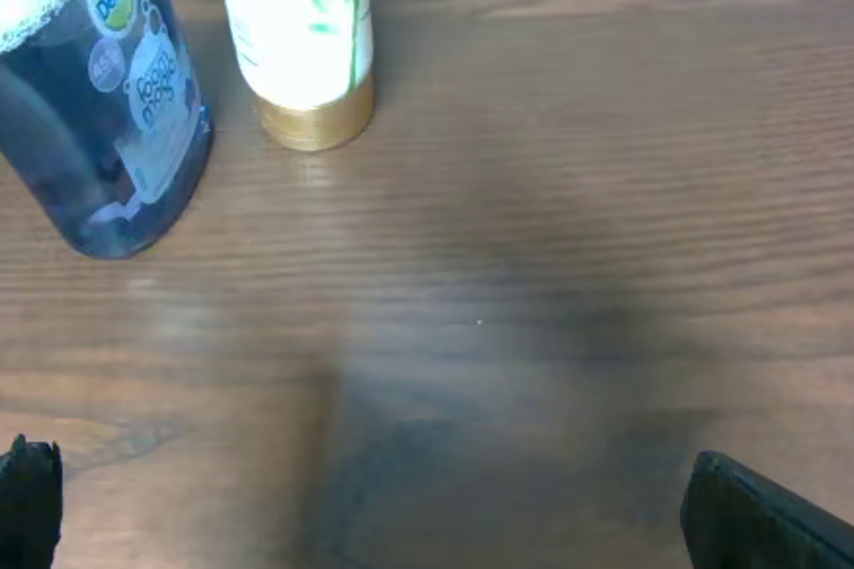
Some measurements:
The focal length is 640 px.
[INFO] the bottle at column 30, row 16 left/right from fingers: 8.2 centimetres to the left
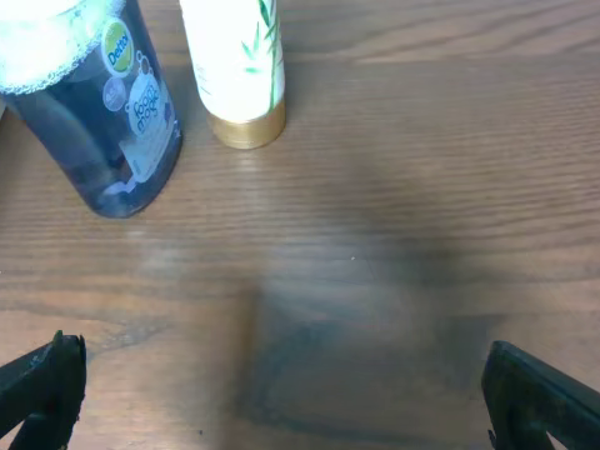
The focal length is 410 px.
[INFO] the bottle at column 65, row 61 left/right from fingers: 8.2 centimetres to the left
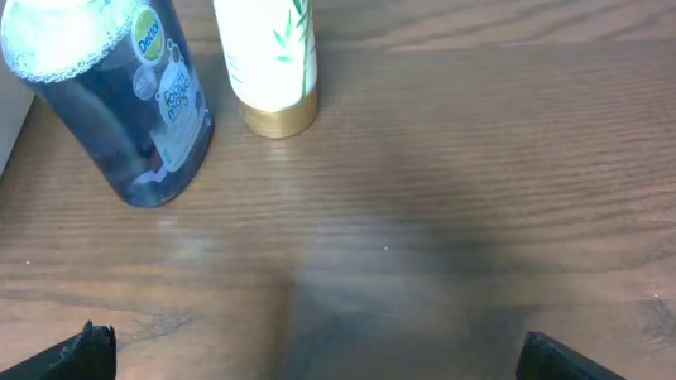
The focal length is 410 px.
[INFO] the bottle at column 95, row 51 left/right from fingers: 8.2 centimetres to the left
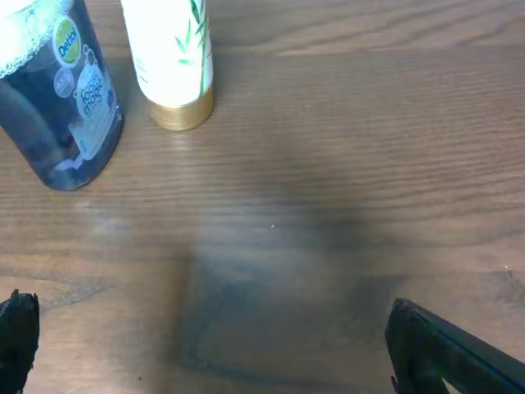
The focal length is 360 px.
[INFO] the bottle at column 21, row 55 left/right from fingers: 8.2 centimetres to the left
